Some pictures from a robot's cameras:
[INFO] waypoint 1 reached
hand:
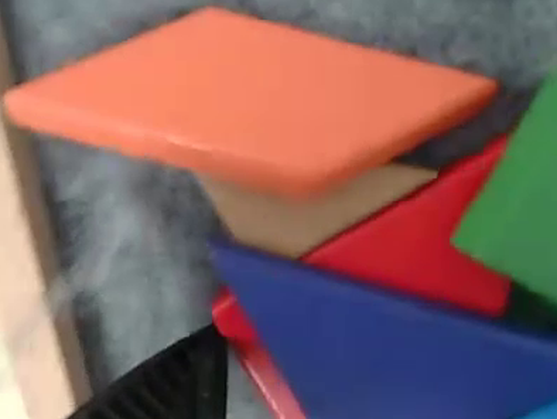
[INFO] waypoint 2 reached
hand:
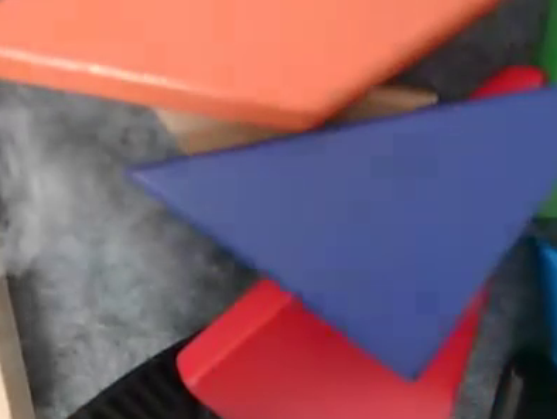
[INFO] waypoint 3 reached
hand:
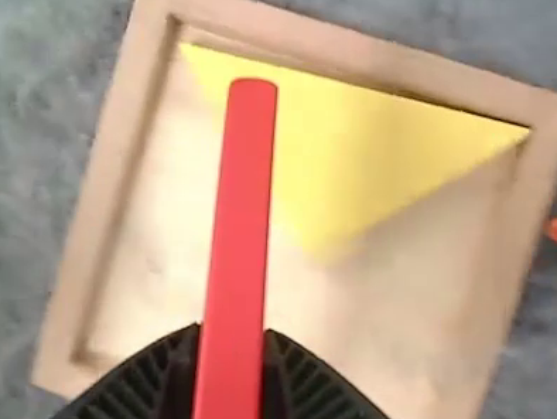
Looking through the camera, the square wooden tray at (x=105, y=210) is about 18.5 cm away.
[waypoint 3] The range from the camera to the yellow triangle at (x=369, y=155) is 17.7 cm.
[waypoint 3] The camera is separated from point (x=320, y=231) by 17.9 cm.
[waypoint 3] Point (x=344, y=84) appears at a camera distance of 17.8 cm.
